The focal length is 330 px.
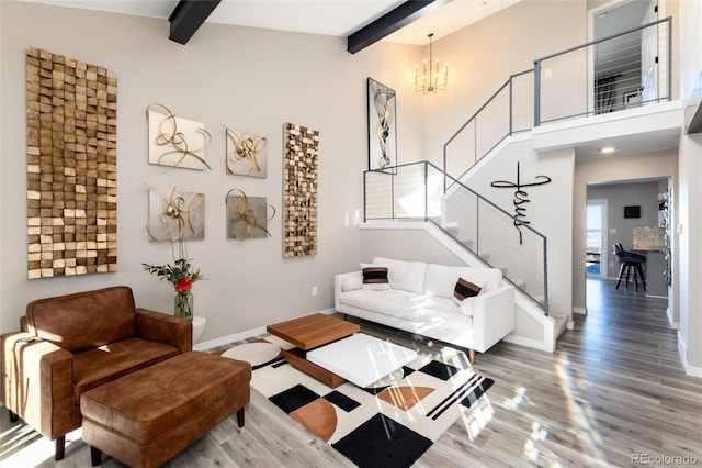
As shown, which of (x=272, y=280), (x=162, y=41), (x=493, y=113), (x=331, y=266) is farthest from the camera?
(x=493, y=113)

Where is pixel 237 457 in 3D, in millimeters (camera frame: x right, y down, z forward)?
(-699, 1374, 2008)

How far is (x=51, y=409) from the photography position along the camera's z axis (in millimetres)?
1885

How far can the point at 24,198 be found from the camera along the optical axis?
260 cm

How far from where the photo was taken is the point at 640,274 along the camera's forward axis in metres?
7.30

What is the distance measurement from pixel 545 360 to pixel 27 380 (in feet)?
14.1

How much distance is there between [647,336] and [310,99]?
550 cm

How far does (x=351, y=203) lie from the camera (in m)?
5.49

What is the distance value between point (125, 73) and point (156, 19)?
67 cm

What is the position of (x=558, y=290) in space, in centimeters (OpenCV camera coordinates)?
(296, 81, 465)

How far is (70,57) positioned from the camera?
2.81m

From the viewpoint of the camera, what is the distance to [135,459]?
1.67 metres

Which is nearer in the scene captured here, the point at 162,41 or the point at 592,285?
the point at 162,41

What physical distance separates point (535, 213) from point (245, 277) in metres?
4.21

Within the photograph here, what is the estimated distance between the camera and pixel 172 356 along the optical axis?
250cm

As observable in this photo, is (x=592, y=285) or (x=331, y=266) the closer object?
(x=331, y=266)

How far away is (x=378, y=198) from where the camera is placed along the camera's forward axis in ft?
19.9

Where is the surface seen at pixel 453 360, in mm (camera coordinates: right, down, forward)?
(1075, 1328, 3420)

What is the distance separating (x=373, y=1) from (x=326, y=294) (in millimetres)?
4040

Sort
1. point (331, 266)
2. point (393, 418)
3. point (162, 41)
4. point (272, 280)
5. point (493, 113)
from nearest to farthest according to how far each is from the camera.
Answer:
point (393, 418) → point (162, 41) → point (272, 280) → point (331, 266) → point (493, 113)

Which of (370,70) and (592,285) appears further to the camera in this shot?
(592,285)

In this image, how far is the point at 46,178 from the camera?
267 centimetres

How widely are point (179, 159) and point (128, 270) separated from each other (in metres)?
1.23
